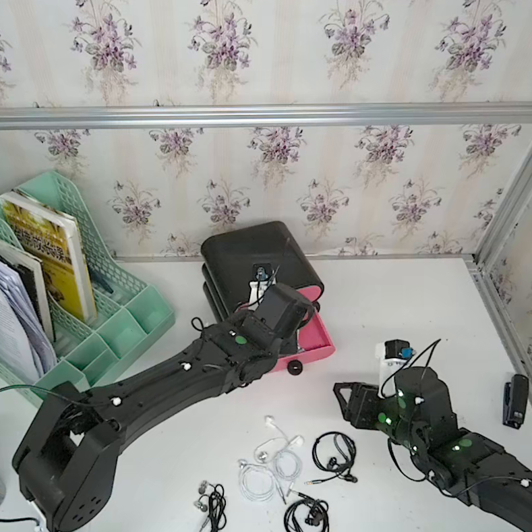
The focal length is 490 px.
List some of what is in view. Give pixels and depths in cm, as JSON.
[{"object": "yellow book", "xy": [54, 237], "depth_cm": 92.8}, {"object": "black stapler", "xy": [515, 392], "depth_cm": 95.6}, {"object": "green desk organizer", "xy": [22, 273], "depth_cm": 92.9}, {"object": "black white notebook", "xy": [33, 270], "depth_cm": 92.4}]
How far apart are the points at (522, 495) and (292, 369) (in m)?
0.453
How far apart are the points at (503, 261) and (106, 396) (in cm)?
108.0
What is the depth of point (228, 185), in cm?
112.1
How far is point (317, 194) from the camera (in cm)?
114.2
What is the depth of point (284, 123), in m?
1.004
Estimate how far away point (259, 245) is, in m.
1.023
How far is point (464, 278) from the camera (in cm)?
121.1
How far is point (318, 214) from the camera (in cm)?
118.8
